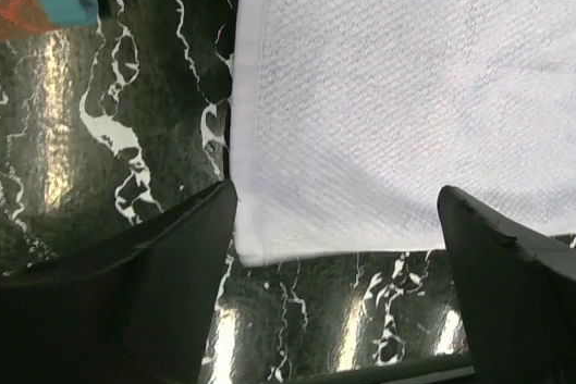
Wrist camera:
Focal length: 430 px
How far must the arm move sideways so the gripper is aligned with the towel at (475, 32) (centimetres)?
8.3 centimetres right to line up with the towel at (475, 32).
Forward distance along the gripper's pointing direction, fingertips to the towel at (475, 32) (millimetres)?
138 millimetres forward.
